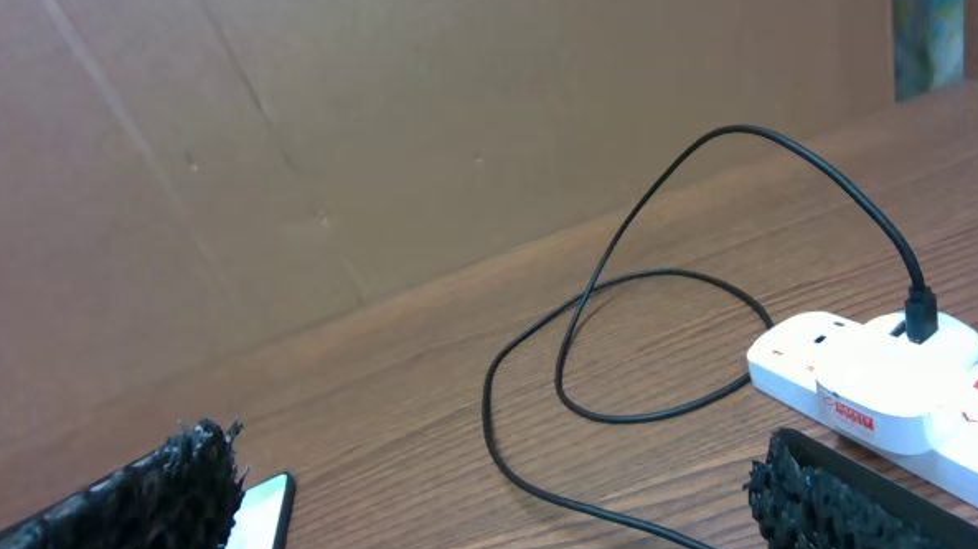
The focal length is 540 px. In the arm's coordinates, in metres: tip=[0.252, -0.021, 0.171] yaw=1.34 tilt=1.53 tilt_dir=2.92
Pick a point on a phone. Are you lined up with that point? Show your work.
Phone: at (264, 515)
Where the gripper would land, going straight down: below the picture
Gap right in the picture ≈ -0.253 m
Gap up in the picture ≈ 0.185 m
Picture right, in the arm's axes = (cos(yaw), sin(yaw)) = (cos(1.34), sin(1.34)) = (0.229, 0.973)
Picture up, in the arm's axes = (-sin(yaw), cos(yaw)) = (-0.973, 0.229)
Move = gap right * picture right + gap up * picture up = -0.253 * (0.229, 0.973) + 0.185 * (-0.973, 0.229) = (-0.238, -0.204) m
Target = tip + move = (0.252, -0.021) + (-0.238, -0.204) = (0.014, -0.225) m
Length of the move = sqrt((-0.238)^2 + (-0.204)^2) = 0.313 m
Lined up (within 0.02 m)? 0.313 >= 0.02, so no
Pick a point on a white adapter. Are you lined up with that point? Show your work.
White adapter: at (912, 398)
Where the gripper would land, going straight down: below the picture
Gap right in the picture ≈ 0.134 m
Gap up in the picture ≈ 0.107 m
Picture right, in the arm's axes = (cos(yaw), sin(yaw)) = (cos(1.34), sin(1.34)) = (0.229, 0.973)
Picture up, in the arm's axes = (-sin(yaw), cos(yaw)) = (-0.973, 0.229)
Move = gap right * picture right + gap up * picture up = 0.134 * (0.229, 0.973) + 0.107 * (-0.973, 0.229) = (-0.073, 0.155) m
Target = tip + move = (0.252, -0.021) + (-0.073, 0.155) = (0.179, 0.134) m
Length of the move = sqrt((-0.073)^2 + 0.155^2) = 0.171 m
Lined up (within 0.02 m)? 0.171 >= 0.02, so no
